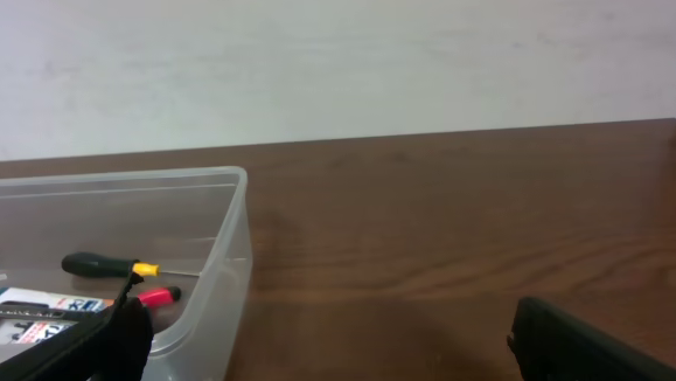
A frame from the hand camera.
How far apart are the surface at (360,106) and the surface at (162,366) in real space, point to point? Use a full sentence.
The surface at (162,366) lies at a distance from the surface at (360,106) of about 481 mm.
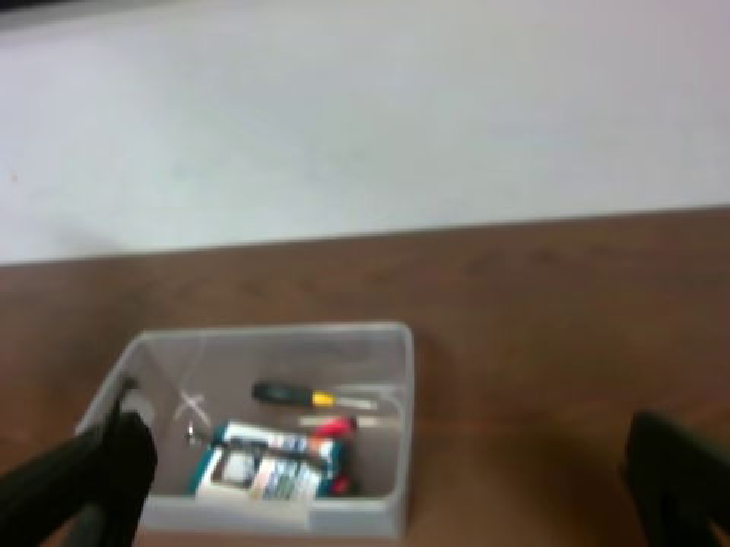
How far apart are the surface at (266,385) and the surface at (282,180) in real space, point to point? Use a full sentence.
The surface at (282,180) lies at a distance from the surface at (266,385) of about 309 mm.
